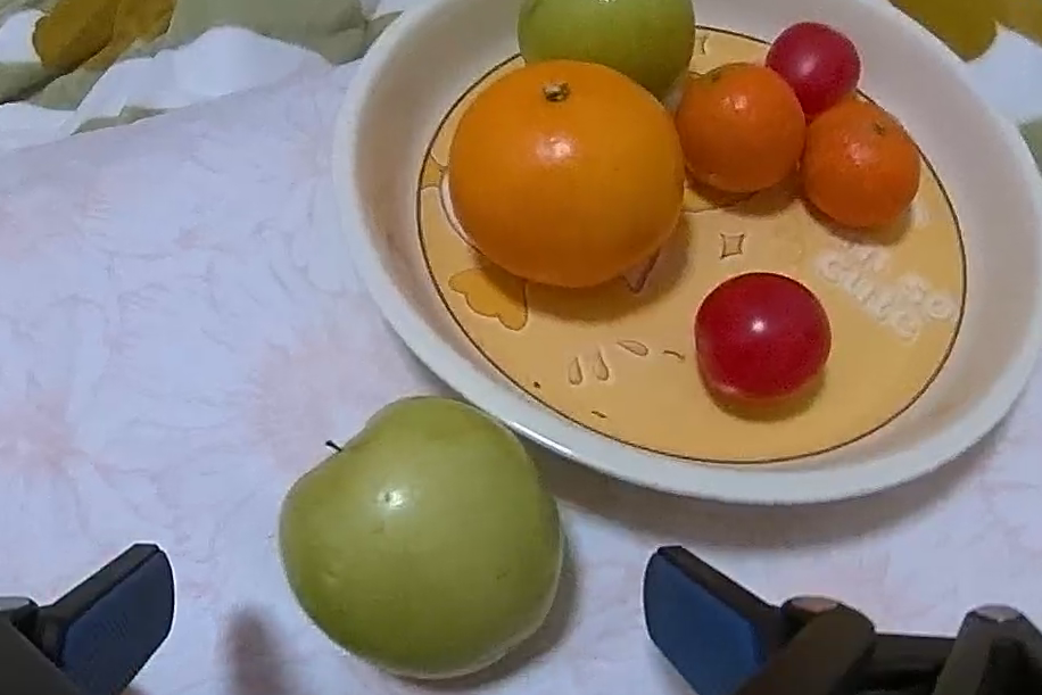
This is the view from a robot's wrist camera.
- i wonder if the mandarin near (564, 162) is wider than 0.1 m
Answer yes or no.
- No.
- what depth is the mandarin near (564, 162) at
- That's 0.185 m.
- I'm about to grab the green apple near (420, 547). How wide is it?
- Something like 0.051 m.
- Where along the depth axis is the green apple near (420, 547), counting from the camera?
- Looks like 0.147 m.
